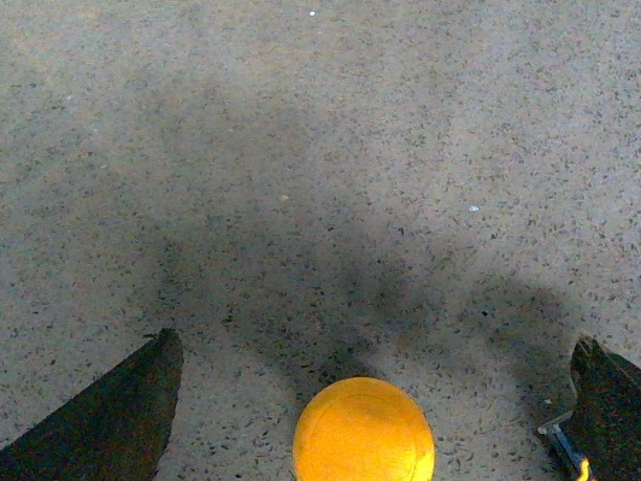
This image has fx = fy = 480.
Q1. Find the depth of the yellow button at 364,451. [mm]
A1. About 124 mm.

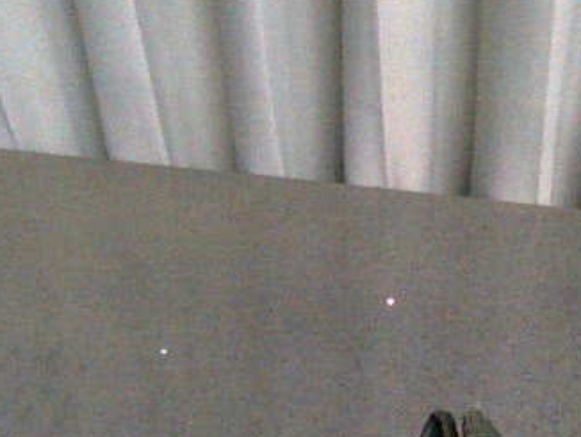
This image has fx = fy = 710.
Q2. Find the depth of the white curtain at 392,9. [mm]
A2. About 639 mm.

